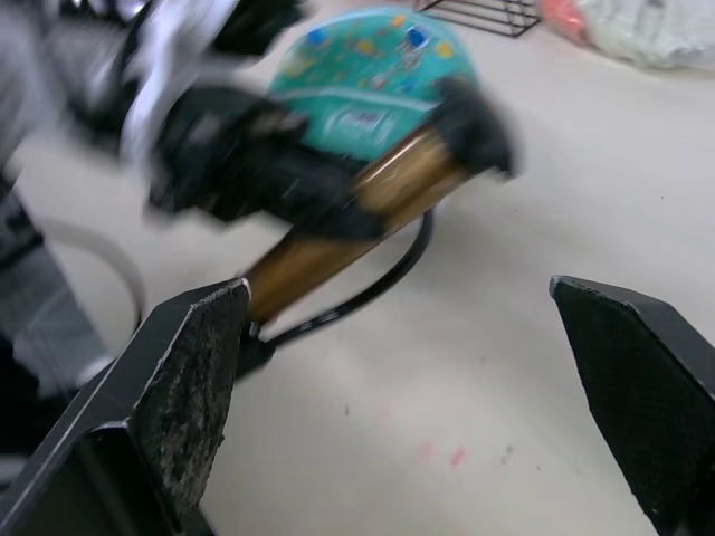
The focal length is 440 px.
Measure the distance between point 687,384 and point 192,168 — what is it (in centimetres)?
18.0

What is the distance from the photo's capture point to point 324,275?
0.207 metres

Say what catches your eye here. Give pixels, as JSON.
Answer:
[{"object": "hose", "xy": [372, 289]}]

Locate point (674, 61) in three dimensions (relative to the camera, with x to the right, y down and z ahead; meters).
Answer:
(0.356, -0.224, 0.474)

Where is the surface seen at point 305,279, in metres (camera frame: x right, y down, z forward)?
(-0.023, 0.008, 0.208)

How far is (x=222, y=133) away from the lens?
181 millimetres

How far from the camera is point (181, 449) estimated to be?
6.7cm

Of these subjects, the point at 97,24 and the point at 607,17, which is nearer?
the point at 97,24

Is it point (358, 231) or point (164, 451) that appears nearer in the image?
point (164, 451)

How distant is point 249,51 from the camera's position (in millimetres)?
196

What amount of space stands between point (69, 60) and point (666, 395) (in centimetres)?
25.2

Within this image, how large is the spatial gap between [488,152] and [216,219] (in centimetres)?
12.5

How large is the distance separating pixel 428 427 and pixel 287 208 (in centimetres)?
17.4

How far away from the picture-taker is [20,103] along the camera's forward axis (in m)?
0.212

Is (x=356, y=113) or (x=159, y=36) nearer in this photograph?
(x=159, y=36)

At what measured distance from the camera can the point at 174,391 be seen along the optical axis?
0.215 feet

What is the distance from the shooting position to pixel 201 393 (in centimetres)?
7.4

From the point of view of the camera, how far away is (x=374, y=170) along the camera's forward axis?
17.7cm
